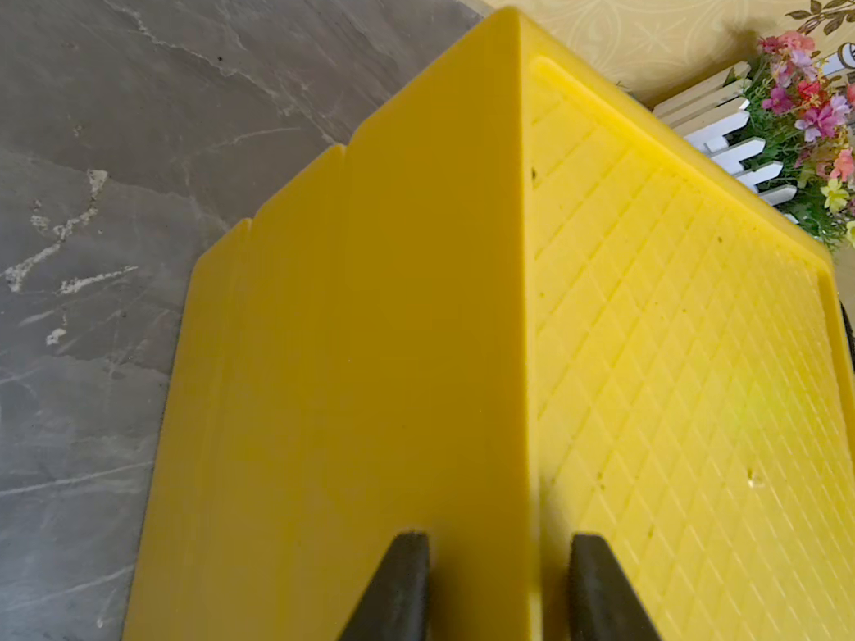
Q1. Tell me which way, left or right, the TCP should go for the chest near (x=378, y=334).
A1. Left

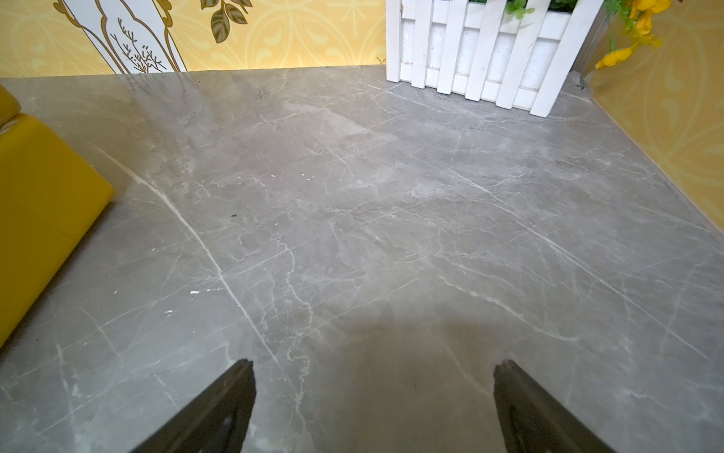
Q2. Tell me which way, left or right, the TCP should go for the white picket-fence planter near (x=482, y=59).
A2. Right

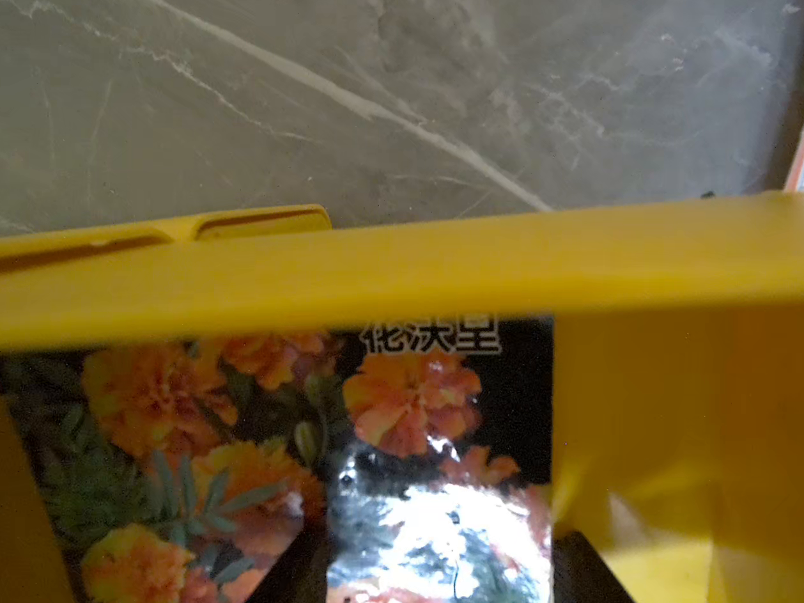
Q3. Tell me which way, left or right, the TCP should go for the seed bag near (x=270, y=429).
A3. Left

